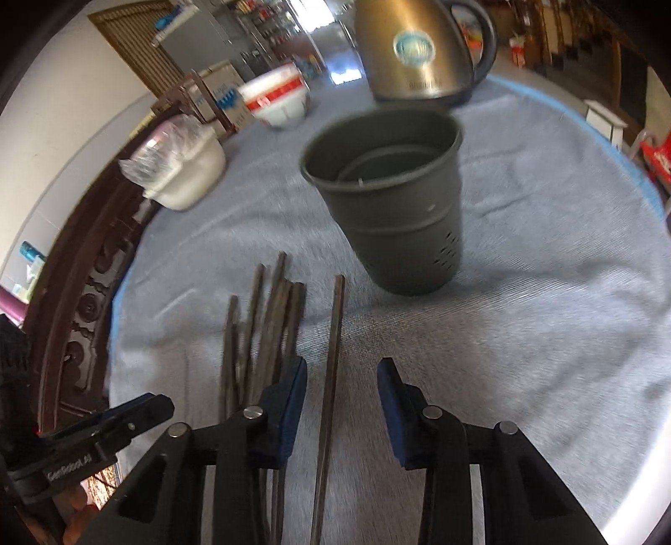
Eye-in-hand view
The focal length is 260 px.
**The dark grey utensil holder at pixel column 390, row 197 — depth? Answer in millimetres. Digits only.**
94

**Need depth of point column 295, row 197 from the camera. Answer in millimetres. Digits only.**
265

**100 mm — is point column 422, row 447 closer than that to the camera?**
Yes

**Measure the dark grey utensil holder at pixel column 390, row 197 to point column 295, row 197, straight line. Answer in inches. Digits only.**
7.7

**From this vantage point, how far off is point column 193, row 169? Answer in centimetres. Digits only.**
34.0

